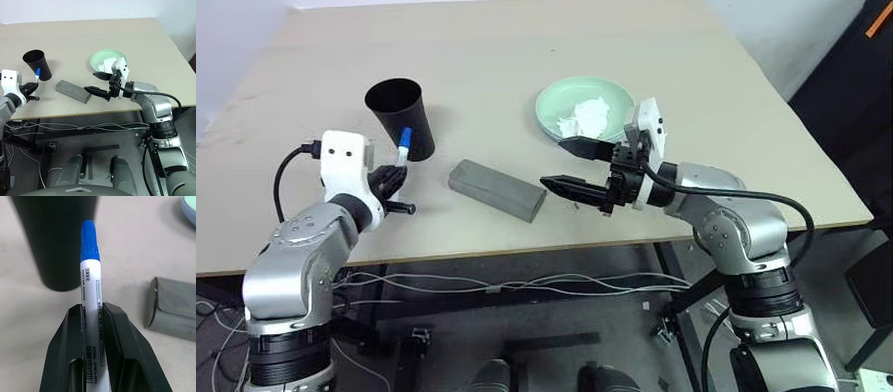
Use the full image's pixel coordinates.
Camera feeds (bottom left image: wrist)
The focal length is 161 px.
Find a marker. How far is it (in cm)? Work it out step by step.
Location: (90, 306)
Opposite edges: (81, 307), (102, 305)
Size in the image = sqrt((102 - 81)**2 + (307 - 305)**2) = 21 px
Physical size ~ 1.2 cm
Depth = focal length * physical size / size in the image = 161 * 1.2 / 21 = 9.2 cm
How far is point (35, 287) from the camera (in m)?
0.189
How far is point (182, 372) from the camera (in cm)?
13.5
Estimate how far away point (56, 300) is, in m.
0.178
